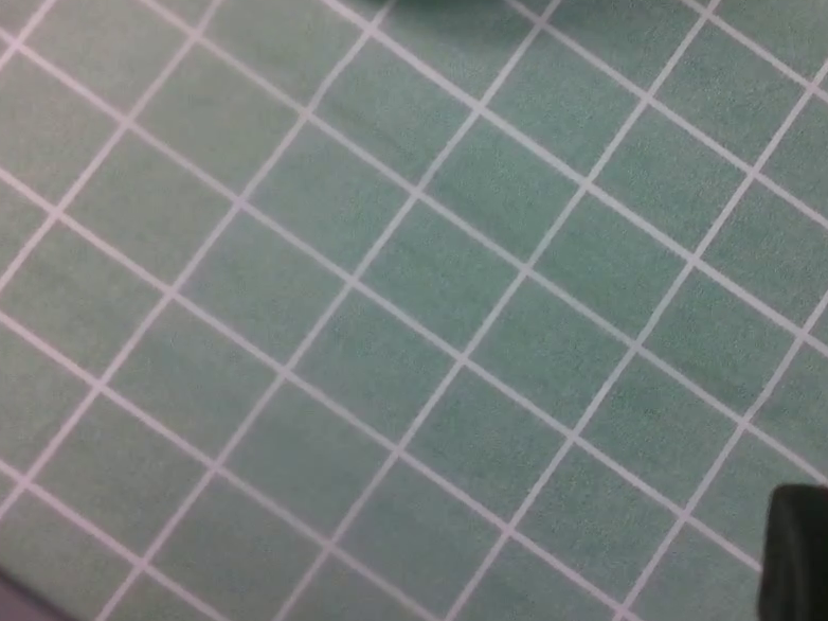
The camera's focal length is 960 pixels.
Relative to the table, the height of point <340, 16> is 0.0 centimeters.
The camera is 34.5 centimeters above the table.
